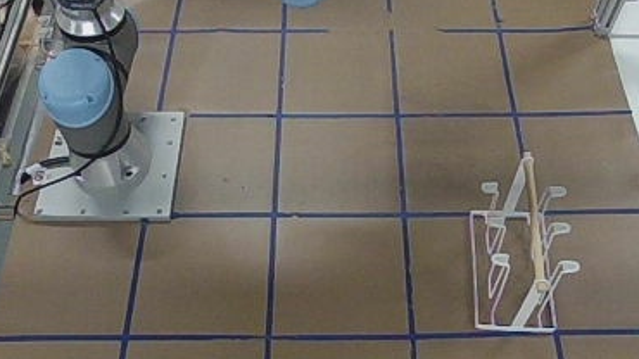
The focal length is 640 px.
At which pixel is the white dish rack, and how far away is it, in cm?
(518, 278), 110.7 cm
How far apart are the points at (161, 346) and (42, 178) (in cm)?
43.1
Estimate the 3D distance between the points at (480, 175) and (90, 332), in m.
0.760
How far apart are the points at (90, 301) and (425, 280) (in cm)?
57.9
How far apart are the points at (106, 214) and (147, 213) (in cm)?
7.7
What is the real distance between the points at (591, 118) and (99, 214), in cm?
98.3
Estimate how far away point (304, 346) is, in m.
1.057
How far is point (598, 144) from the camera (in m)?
1.255
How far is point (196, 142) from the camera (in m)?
1.265
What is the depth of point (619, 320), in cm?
106.8
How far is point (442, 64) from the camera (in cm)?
137.0
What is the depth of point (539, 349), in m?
1.047
